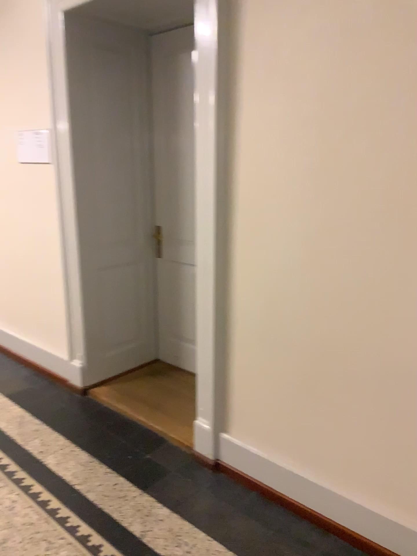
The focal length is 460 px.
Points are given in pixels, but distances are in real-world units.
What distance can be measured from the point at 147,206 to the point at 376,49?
6.68ft

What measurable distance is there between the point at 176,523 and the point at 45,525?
56 centimetres

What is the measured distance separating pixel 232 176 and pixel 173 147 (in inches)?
42.8

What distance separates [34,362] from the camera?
11.4ft

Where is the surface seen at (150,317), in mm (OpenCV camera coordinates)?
(-434, 339, 3469)

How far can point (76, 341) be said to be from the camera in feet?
9.93

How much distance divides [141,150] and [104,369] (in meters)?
1.55

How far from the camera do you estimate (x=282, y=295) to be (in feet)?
6.41

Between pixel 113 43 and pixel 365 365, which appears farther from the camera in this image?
pixel 113 43

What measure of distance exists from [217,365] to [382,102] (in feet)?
4.40

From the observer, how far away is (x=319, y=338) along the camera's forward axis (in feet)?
6.14

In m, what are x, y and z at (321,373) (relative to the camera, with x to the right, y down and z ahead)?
(0.47, 0.42, 1.89)

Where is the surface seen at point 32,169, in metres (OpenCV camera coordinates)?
(-1.24, -0.72, 3.26)

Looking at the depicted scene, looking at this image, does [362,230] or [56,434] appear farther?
[56,434]

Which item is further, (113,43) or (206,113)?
(113,43)

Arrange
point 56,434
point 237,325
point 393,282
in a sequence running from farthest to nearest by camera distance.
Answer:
point 56,434
point 237,325
point 393,282

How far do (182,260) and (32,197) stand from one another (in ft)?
3.97

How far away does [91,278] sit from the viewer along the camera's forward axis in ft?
9.96

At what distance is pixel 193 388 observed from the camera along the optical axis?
3.00 metres

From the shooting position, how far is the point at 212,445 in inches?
92.1

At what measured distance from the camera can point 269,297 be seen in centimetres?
200

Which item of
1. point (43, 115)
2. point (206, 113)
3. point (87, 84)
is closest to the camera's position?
point (206, 113)

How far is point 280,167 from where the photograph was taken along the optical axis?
1874 millimetres
